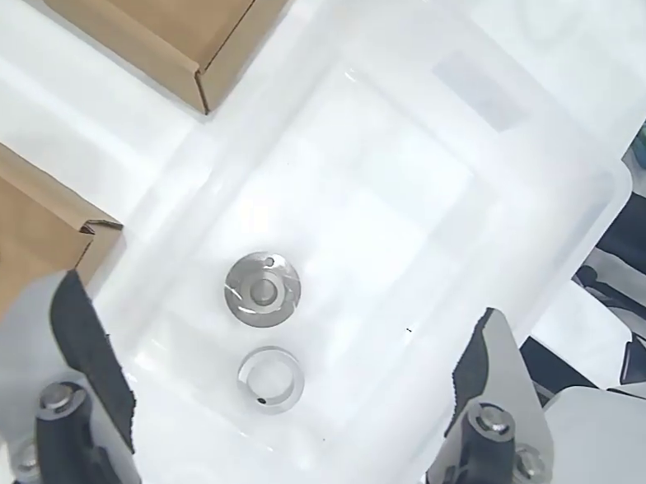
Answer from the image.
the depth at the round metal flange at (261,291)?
Approximately 278 mm.
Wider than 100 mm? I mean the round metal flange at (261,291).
No
